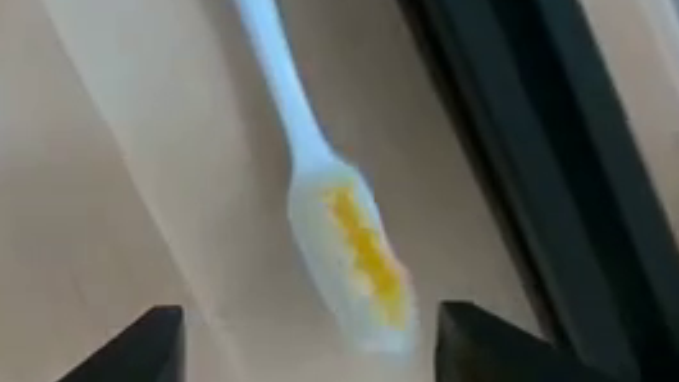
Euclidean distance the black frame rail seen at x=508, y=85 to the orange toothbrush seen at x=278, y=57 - 38 mm
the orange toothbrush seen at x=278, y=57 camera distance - 143 mm
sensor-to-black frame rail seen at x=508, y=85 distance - 139 mm
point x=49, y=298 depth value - 144 mm
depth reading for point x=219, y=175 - 148 mm
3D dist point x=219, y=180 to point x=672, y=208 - 80 mm
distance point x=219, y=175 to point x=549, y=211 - 57 mm
